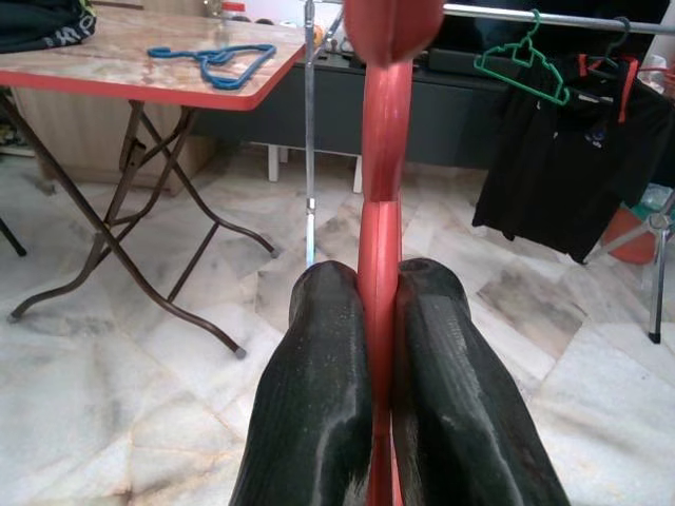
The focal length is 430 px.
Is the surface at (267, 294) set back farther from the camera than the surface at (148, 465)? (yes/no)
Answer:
yes
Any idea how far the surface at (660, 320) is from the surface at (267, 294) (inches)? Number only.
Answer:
46.8
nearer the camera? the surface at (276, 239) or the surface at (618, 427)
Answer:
surface at (618, 427)
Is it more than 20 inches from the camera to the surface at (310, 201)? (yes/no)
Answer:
yes
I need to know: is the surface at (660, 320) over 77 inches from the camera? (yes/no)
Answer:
no
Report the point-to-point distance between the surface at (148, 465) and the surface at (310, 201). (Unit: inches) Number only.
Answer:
27.6
